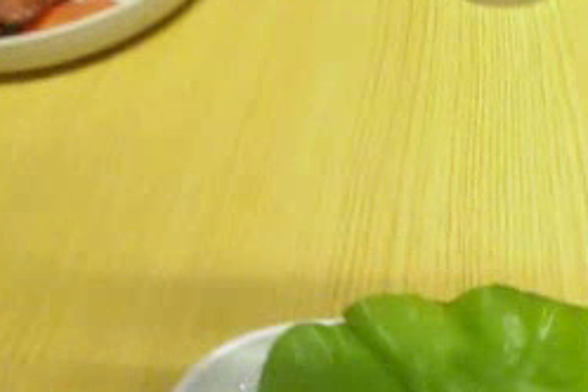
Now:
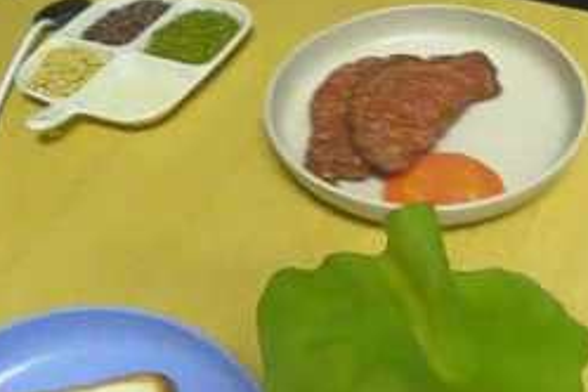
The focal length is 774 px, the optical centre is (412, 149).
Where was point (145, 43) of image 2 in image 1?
out of view
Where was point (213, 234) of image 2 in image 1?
out of view
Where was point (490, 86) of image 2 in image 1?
out of view
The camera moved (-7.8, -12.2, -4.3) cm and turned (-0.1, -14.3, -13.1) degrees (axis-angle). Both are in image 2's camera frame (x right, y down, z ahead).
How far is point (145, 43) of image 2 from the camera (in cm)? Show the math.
In image 1: out of view, so can't triangulate
Depth ≈ 55.8 cm
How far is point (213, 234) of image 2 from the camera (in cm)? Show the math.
In image 1: out of view, so can't triangulate
Depth ≈ 42.5 cm
